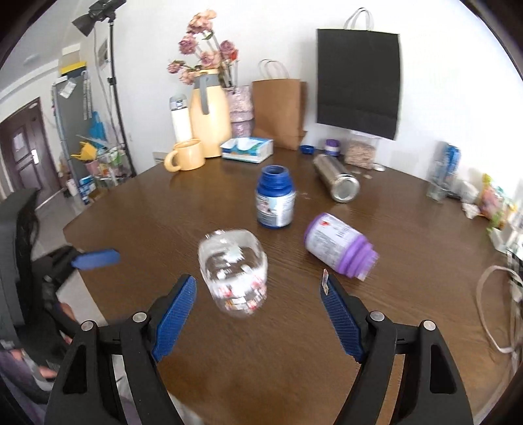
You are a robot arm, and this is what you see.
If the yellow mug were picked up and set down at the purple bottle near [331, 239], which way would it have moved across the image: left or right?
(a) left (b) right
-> b
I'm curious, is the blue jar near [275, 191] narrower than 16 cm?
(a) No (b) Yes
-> b
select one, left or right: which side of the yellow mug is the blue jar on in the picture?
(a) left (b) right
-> b
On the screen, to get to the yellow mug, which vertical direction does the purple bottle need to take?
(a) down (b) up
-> b
